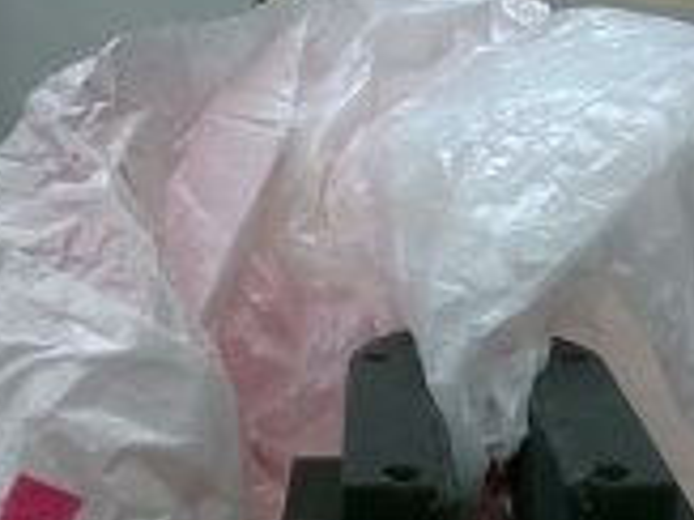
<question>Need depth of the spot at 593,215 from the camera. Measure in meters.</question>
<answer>0.106</answer>
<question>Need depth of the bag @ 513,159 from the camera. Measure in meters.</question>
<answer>0.123</answer>
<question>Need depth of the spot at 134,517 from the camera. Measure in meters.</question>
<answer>0.108</answer>
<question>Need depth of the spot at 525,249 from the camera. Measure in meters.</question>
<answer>0.102</answer>
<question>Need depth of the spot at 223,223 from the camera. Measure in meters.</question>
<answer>0.154</answer>
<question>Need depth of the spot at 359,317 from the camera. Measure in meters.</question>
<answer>0.139</answer>
